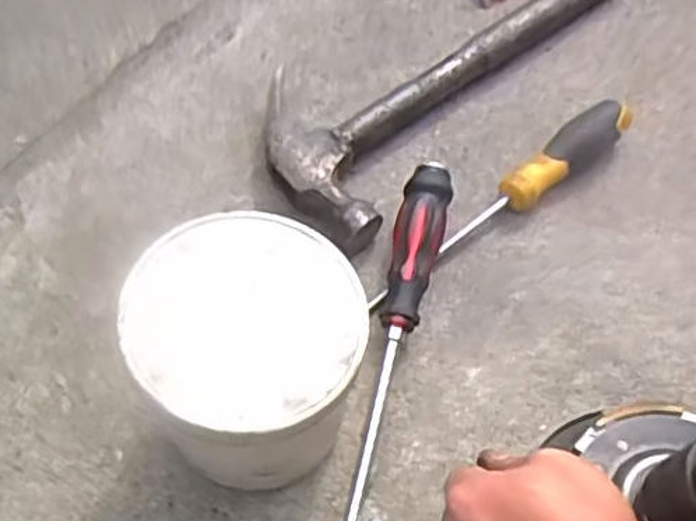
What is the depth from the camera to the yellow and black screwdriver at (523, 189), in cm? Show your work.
Edges: (438, 260), (620, 103)
True span across the view: about 16.3 cm
Span in the image = sqrt((620 - 438)^2 + (260 - 103)^2) = 240 px
Focal length: about 800 px
Depth = focal length * true span / span in the image = 800 * 16.3 / 240 = 54.3 cm
